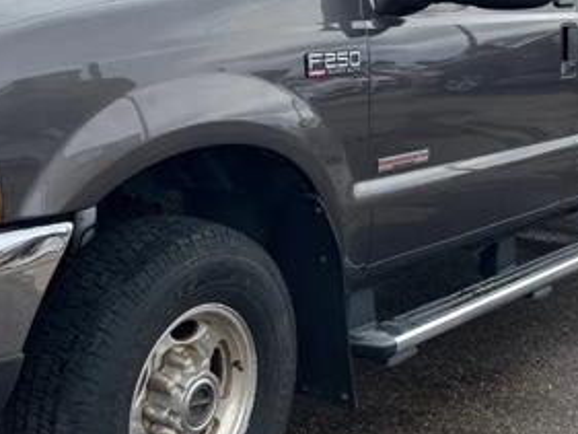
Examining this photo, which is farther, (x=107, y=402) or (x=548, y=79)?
(x=548, y=79)

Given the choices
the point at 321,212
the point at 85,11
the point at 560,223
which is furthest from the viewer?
the point at 560,223

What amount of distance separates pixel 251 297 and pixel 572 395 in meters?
1.77

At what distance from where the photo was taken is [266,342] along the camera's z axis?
2.66m

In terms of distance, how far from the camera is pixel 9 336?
78.9 inches

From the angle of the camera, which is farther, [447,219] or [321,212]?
[447,219]

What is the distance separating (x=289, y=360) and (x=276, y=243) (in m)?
0.36

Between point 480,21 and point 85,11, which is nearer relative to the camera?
point 85,11

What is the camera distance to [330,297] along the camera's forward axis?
9.45 feet

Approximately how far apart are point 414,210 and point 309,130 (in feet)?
2.03

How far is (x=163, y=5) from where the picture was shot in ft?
7.64

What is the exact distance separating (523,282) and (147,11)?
6.43ft

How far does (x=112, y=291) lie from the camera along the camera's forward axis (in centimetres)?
222

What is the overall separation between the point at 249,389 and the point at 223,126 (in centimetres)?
70

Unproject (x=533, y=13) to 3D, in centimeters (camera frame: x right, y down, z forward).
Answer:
(83, -69, 363)

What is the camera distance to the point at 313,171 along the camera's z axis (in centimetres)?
268

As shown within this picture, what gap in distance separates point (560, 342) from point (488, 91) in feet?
4.94

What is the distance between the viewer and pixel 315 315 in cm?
293

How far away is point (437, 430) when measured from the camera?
3.50m

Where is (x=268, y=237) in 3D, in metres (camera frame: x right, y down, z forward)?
(-0.06, 0.06, 2.95)

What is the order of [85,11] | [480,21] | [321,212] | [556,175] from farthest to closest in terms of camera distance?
[556,175], [480,21], [321,212], [85,11]

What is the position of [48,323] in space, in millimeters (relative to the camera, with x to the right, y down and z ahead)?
(-507, 227, 2196)

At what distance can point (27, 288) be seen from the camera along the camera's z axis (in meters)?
2.01
